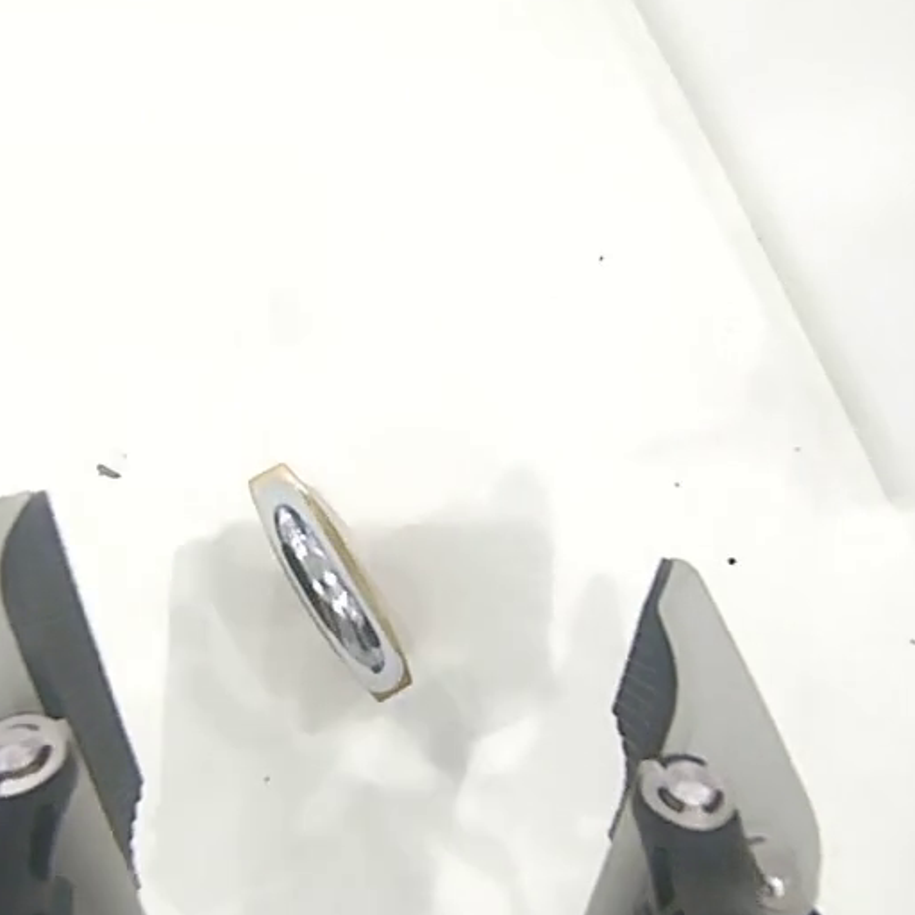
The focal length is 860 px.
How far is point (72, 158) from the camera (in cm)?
17.8
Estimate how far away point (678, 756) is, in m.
0.083
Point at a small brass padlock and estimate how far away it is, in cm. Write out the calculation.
Location: (333, 587)
Endpoints: (270, 470), (387, 695)
Apparent size = √((387 - 270)² + (695 - 470)²) = 254 px
Actual size ≈ 4.6 cm
Depth = focal length × actual size / apparent size = 860 × 4.6 / 254 = 15.6 cm
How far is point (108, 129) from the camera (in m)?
0.178
